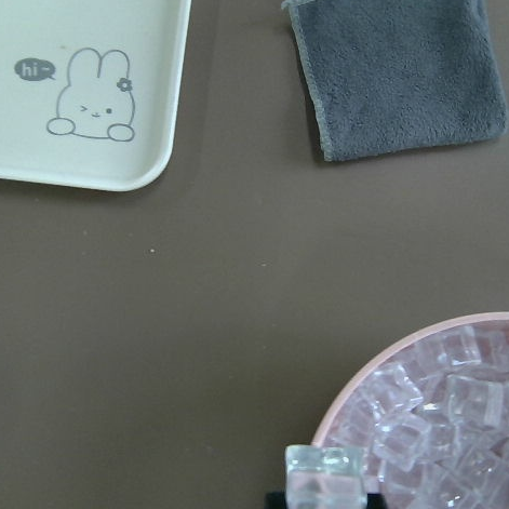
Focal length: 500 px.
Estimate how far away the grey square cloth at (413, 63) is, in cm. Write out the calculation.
Real size ≈ 12.3 cm
Edge pixels: (304, 79), (493, 52)
Size in the image = √((493 − 304)² + (79 − 52)²) = 191 px
Depth = focal length × real size ÷ size in the image = 500 × 12.3 ÷ 191 = 32.2 cm
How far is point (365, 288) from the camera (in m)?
0.329
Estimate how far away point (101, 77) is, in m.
0.343
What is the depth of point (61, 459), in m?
0.324
